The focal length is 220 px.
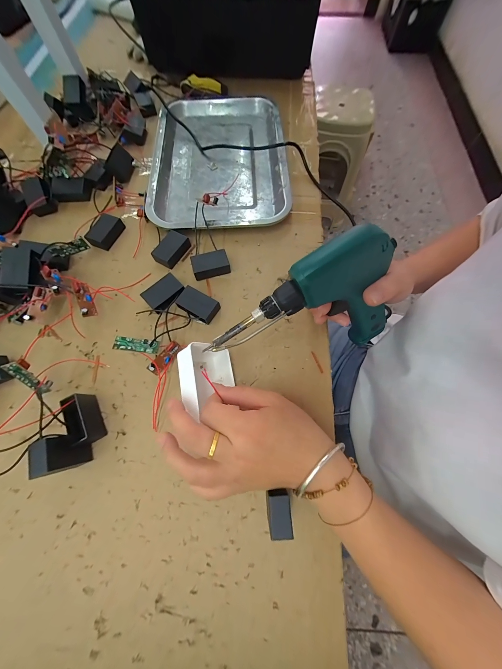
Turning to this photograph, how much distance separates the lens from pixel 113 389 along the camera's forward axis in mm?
256

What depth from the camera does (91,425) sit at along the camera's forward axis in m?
0.23

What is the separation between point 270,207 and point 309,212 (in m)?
0.06

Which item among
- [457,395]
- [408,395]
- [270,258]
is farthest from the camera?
[270,258]

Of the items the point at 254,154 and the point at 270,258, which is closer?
the point at 270,258

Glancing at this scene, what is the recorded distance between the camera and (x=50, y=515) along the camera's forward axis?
21.5 centimetres

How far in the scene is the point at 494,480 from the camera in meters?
0.14

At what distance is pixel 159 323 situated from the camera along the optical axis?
282mm

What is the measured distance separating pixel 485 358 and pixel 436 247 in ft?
0.66

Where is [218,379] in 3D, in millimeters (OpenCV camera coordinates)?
(-36, 49, 247)

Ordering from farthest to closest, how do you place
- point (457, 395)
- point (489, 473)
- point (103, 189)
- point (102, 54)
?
point (102, 54)
point (103, 189)
point (457, 395)
point (489, 473)

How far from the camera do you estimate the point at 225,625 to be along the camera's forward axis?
0.19 meters

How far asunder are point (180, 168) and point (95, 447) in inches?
16.63

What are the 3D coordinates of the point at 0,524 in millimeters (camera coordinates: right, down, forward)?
(-239, 182, 215)

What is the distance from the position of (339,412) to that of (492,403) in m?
0.20

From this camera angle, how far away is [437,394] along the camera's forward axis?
0.19m

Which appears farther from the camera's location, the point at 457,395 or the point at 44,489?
the point at 44,489

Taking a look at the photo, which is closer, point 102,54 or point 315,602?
point 315,602

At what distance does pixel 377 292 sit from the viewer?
20.6 cm

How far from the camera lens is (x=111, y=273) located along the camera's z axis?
30.8 cm

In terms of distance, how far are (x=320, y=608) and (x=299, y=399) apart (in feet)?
0.56

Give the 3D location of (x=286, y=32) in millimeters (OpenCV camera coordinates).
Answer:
(68, -577, 428)

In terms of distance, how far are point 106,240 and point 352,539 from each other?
433mm
